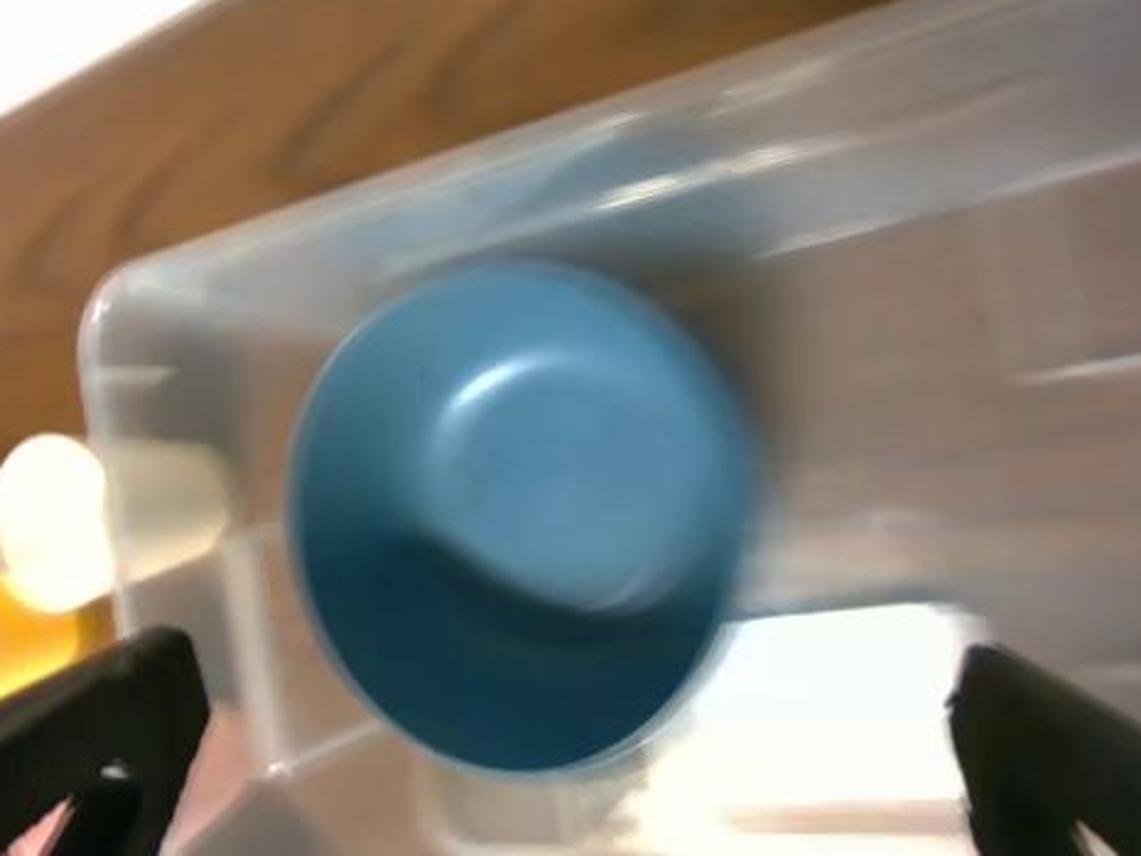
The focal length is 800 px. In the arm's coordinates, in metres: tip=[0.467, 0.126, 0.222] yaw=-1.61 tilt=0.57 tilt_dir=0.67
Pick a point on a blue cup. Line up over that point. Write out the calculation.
Blue cup: at (521, 486)
Going straight down, the gripper lands at: (799, 497)
Gap right in the picture: about -0.104 m
Gap up in the picture: about 0.003 m
Picture right, in the arm's axes = (cos(yaw), sin(yaw)) = (cos(-1.61), sin(-1.61)) = (-0.039, -0.999)
Picture up, in the arm's axes = (-sin(yaw), cos(yaw)) = (0.999, -0.039)
Move = gap right * picture right + gap up * picture up = -0.104 * (-0.039, -0.999) + 0.003 * (0.999, -0.039) = (0.007, 0.104) m
Target = tip + move = (0.467, 0.126) + (0.007, 0.104) = (0.474, 0.230) m
Length of the move = sqrt(0.007^2 + 0.104^2) = 0.104 m
Lined up before moving (within 0.02 m)? 0.104 >= 0.02, so no
